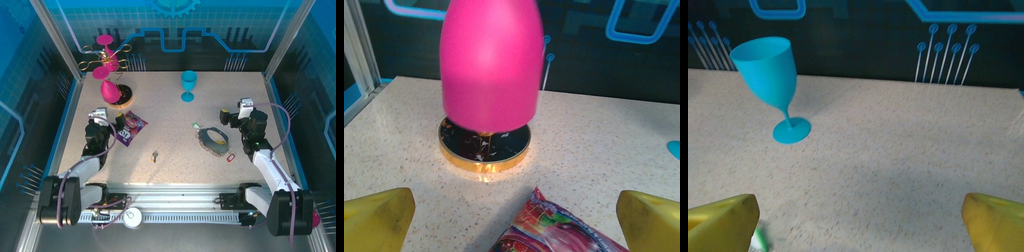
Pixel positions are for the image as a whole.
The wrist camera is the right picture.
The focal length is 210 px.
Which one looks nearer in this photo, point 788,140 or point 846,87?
point 788,140

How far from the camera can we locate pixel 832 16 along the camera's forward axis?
0.452 m

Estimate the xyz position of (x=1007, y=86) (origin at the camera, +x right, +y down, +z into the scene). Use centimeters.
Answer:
(35.4, -9.8, 47.6)

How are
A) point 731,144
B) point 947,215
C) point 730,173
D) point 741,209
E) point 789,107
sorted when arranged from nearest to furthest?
point 741,209, point 947,215, point 730,173, point 731,144, point 789,107

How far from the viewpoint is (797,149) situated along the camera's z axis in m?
0.371

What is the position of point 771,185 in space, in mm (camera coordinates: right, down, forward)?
(-133, 89, 320)

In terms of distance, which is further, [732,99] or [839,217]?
[732,99]

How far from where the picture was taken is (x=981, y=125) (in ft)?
1.281

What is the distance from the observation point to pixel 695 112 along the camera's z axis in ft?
1.523

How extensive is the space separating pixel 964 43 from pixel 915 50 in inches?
4.03

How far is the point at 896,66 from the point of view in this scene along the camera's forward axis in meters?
0.503

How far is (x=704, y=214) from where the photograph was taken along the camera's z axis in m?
0.072

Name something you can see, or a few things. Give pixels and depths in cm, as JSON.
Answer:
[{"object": "blue goblet", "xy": [772, 79], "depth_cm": 28.7}]

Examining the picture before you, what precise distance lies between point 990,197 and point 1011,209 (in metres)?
0.011

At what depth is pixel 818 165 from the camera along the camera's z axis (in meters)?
0.344

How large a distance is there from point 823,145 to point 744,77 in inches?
6.56

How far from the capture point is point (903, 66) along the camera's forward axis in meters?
0.499

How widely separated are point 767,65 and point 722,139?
219 mm
